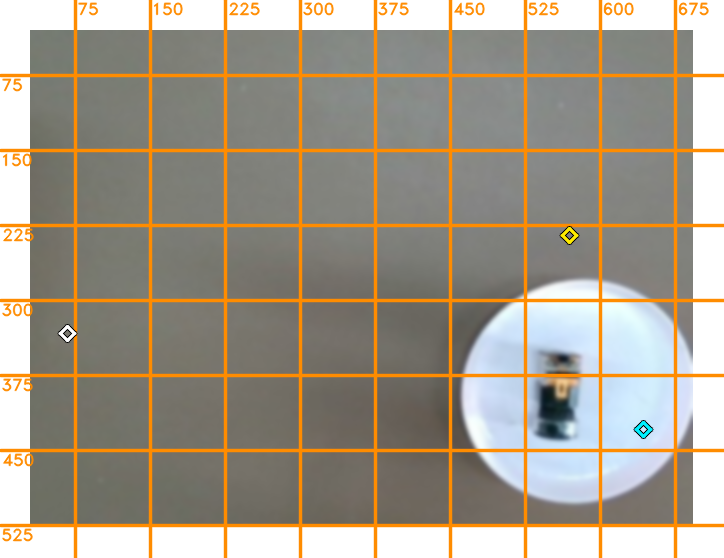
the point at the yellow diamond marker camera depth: 51.9cm
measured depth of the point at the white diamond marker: 58.4cm
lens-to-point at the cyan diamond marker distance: 52.6cm
